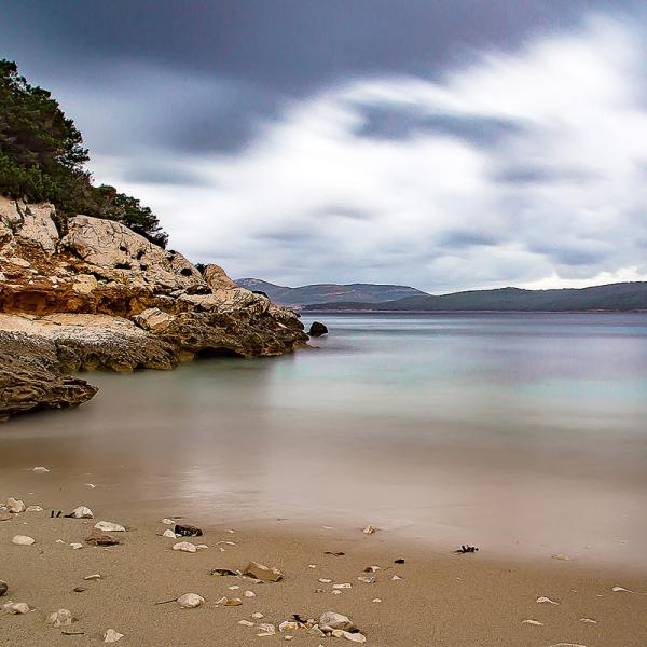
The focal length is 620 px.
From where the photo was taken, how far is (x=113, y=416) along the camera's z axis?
11.0 meters

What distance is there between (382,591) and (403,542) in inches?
47.4

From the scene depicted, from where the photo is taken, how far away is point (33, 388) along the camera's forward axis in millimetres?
9953

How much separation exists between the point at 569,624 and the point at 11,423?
8.54 metres

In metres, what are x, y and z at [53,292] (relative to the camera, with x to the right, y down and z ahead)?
(-8.00, -0.91, 18.48)

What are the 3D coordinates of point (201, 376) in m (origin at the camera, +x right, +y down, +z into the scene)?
(-3.45, 1.50, 17.58)

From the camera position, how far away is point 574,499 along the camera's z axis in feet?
21.1

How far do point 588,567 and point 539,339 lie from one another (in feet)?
140

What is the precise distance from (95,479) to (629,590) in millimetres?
5327

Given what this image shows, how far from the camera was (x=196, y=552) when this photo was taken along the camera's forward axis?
4508 mm

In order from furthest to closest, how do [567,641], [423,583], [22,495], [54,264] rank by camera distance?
[54,264], [22,495], [423,583], [567,641]

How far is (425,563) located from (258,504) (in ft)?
6.97

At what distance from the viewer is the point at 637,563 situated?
4656mm

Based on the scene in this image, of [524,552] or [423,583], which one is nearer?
[423,583]

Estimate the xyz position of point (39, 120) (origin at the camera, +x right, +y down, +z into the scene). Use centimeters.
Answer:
(-1103, -789, 2420)

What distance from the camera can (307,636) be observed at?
10.2ft

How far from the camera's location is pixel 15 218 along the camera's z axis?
1866cm

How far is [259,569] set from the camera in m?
4.07

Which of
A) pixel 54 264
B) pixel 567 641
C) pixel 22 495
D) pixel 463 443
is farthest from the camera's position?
pixel 54 264

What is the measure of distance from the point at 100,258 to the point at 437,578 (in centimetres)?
1853

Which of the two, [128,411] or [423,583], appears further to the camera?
[128,411]

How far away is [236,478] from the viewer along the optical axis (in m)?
7.22

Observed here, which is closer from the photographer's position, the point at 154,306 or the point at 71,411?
the point at 71,411
